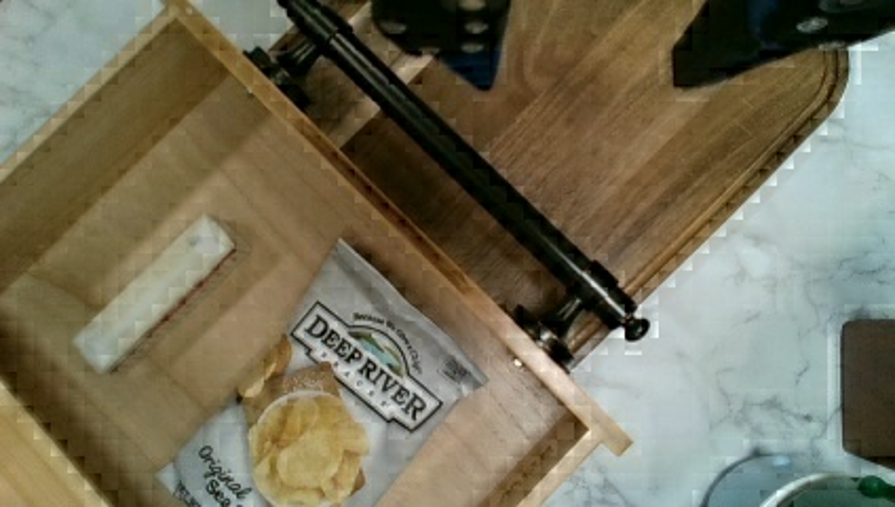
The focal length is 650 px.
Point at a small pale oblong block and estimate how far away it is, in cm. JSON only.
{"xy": [155, 294], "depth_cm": 40.8}
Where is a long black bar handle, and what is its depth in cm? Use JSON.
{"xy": [465, 170], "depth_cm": 38.6}
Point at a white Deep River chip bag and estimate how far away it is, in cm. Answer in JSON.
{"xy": [336, 412], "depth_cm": 39.1}
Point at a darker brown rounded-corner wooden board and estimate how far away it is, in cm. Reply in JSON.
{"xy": [655, 157], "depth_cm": 45.0}
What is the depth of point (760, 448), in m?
0.426
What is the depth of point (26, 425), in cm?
32.2
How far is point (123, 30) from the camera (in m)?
0.489
